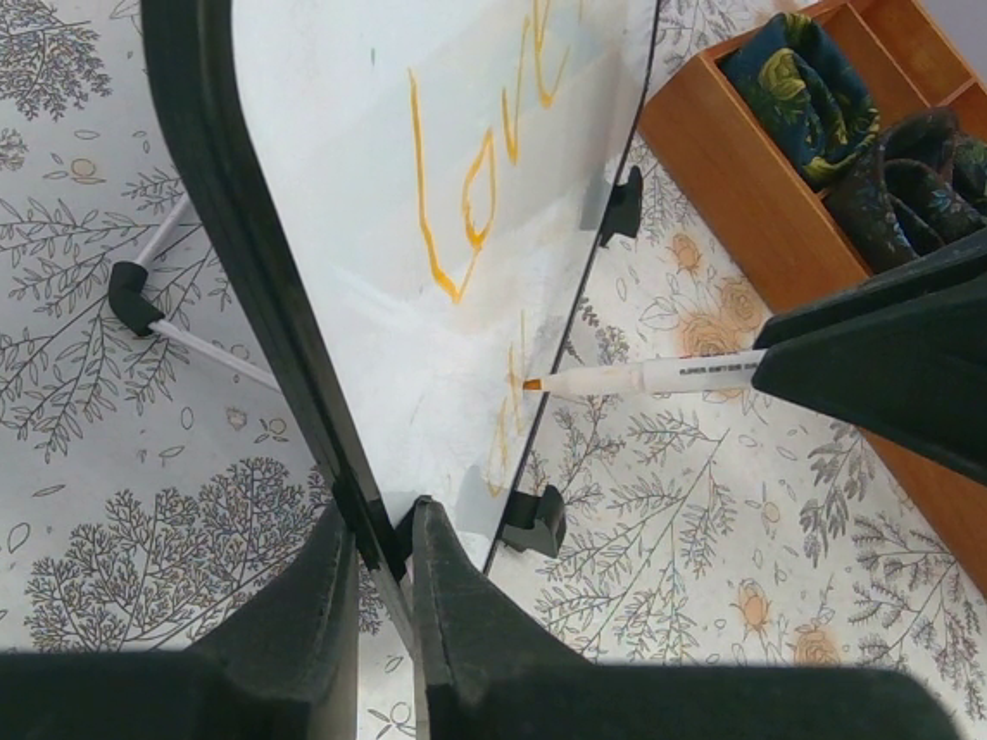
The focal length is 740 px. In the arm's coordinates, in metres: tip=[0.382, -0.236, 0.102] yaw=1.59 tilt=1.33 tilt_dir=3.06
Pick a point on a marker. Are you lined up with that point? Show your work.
Marker: at (723, 371)
Going straight down, the gripper lands at: (389, 515)
Gap right in the image: about 0.092 m
Gap up in the image: about 0.048 m
Image right, in the arm's axes = (cos(yaw), sin(yaw)) = (cos(1.59), sin(1.59)) = (-0.019, 1.000)
Image up, in the arm's axes = (-sin(yaw), cos(yaw)) = (-1.000, -0.019)
Move = gap right * image right + gap up * image up = 0.092 * (-0.019, 1.000) + 0.048 * (-1.000, -0.019) = (-0.050, 0.091) m
New position = tip + move = (0.382, -0.236) + (-0.050, 0.091) = (0.332, -0.145) m
Length of the move = sqrt((-0.050)^2 + 0.091^2) = 0.104 m
Lined up (within 0.02 m)? 0.104 >= 0.02, so no
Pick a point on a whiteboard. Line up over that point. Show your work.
Whiteboard: at (440, 111)
Going straight down, the gripper lands at: (389, 515)
Gap right in the image: about -0.017 m (as if seen from straight overhead; perspective puts the point's pixel right of the landing spot)
Gap up in the image: about 0.042 m
Image right, in the arm's axes = (cos(yaw), sin(yaw)) = (cos(1.59), sin(1.59)) = (-0.019, 1.000)
Image up, in the arm's axes = (-sin(yaw), cos(yaw)) = (-1.000, -0.019)
Move = gap right * image right + gap up * image up = -0.017 * (-0.019, 1.000) + 0.042 * (-1.000, -0.019) = (-0.042, -0.018) m
New position = tip + move = (0.382, -0.236) + (-0.042, -0.018) = (0.340, -0.254) m
Length of the move = sqrt((-0.042)^2 + (-0.018)^2) = 0.046 m
Lined up to begin with (within 0.02 m)? 0.046 >= 0.02, so no
